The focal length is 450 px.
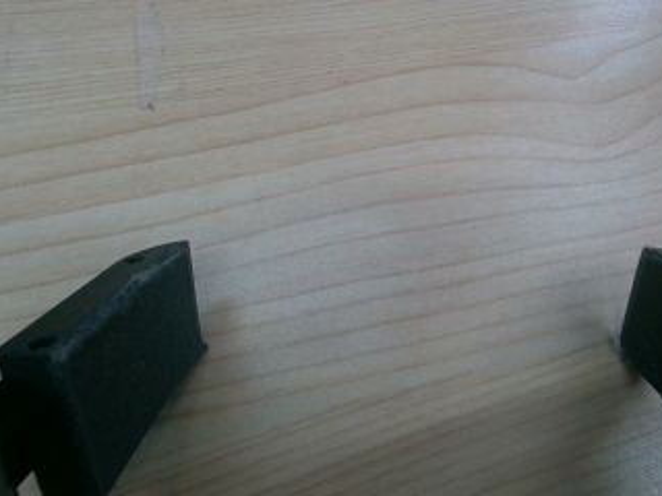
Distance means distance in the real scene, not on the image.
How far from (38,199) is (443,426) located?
10.9cm

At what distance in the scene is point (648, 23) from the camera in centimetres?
13.1

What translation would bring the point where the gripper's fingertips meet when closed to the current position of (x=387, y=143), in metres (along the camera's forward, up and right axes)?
(0.005, 0.034, -0.005)

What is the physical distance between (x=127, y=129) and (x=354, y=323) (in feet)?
0.265

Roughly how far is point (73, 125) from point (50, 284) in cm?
4.6

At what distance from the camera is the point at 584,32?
0.131 meters

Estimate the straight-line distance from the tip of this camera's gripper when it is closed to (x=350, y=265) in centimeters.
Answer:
1.7

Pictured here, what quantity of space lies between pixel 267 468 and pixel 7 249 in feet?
0.261

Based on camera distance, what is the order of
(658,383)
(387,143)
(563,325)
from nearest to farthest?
1. (658,383)
2. (563,325)
3. (387,143)

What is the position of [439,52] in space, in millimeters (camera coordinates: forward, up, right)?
(130, 58, 32)

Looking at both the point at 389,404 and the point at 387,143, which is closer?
the point at 389,404

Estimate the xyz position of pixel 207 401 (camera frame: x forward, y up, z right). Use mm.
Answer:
(93, -31, -25)

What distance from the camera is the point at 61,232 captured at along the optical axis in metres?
0.111

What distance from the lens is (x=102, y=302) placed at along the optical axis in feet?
0.218

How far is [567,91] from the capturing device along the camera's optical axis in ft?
0.396

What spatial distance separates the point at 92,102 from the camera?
0.128 m

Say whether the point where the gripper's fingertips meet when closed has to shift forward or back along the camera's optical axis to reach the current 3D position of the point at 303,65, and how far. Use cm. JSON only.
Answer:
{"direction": "forward", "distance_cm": 1.9}

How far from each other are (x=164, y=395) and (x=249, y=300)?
1.15 inches

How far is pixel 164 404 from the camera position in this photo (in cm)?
7.7

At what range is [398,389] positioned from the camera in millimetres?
91

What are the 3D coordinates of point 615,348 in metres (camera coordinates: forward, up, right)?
(0.092, -0.022, 0.062)

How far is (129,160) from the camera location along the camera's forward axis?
119mm

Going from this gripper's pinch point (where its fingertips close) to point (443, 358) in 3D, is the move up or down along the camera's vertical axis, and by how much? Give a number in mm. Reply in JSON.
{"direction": "down", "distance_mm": 17}

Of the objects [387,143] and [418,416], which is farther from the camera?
[387,143]

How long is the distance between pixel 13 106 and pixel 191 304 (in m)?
0.090

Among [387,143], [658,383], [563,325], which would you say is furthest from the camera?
[387,143]
